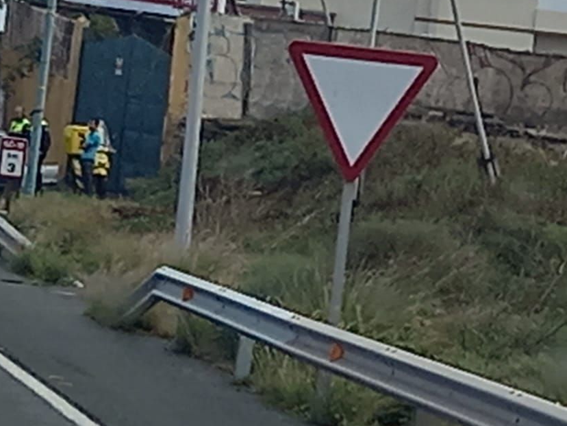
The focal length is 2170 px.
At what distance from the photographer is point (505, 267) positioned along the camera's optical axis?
29468 millimetres

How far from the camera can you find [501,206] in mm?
33475

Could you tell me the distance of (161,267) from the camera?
67.4ft

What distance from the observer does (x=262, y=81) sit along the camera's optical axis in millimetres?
43586

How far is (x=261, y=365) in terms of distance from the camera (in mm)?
16969

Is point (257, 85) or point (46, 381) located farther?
point (257, 85)

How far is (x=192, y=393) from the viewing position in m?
16.1

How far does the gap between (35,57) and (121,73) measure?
38.0 ft

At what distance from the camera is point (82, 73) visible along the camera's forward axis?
48.9 meters

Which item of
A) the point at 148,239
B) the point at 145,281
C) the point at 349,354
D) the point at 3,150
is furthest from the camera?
the point at 3,150

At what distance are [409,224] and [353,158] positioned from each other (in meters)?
14.7

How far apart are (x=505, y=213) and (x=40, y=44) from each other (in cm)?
2826

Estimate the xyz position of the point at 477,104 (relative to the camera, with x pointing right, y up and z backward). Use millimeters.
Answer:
(3142, 1749, -35216)

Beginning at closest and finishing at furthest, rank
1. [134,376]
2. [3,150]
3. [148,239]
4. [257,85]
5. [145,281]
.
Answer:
[134,376], [145,281], [148,239], [3,150], [257,85]

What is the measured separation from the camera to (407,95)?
1493cm

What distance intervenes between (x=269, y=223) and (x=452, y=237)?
6.05 m

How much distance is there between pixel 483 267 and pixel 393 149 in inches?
422

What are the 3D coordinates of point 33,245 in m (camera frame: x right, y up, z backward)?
(-3.24, -0.42, -27.94)

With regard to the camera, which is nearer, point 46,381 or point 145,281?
point 46,381

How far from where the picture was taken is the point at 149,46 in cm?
4835

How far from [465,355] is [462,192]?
16076 mm

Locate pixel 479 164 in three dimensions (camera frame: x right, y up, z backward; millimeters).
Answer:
(3260, 809, -36250)

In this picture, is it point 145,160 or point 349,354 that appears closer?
point 349,354
